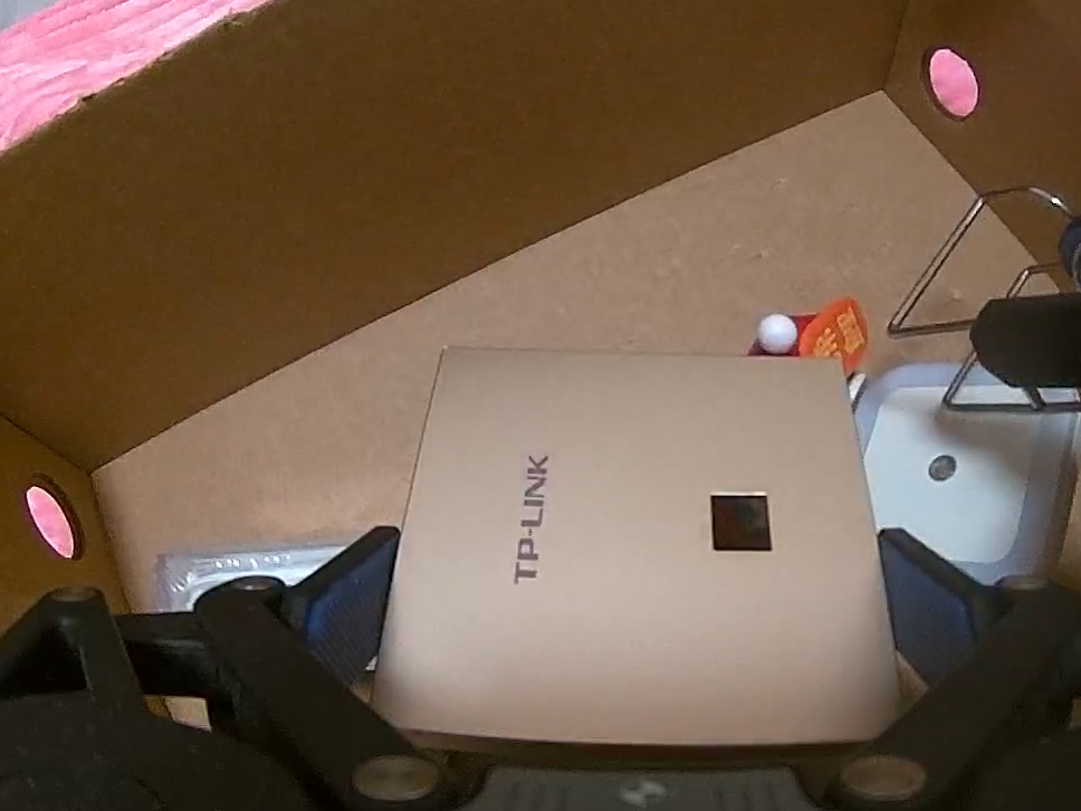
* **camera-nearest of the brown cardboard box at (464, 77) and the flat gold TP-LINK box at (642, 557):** The flat gold TP-LINK box.
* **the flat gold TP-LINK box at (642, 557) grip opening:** 84 mm.
